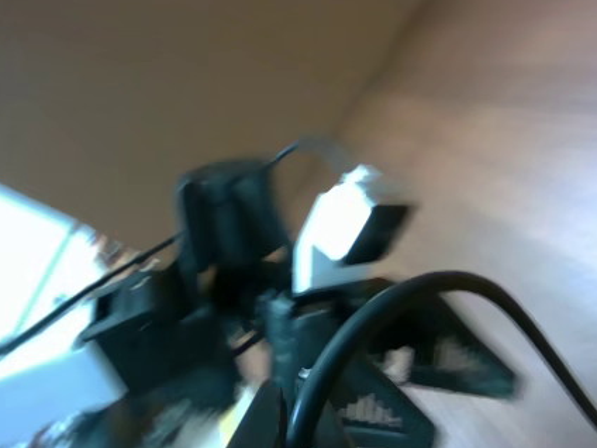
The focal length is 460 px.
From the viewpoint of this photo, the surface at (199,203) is 28.8 cm away.
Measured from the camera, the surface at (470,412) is 40.8 cm away.
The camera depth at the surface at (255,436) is 6.7 cm.
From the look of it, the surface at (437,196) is 57.2 cm from the camera.
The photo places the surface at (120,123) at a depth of 77.8 cm.
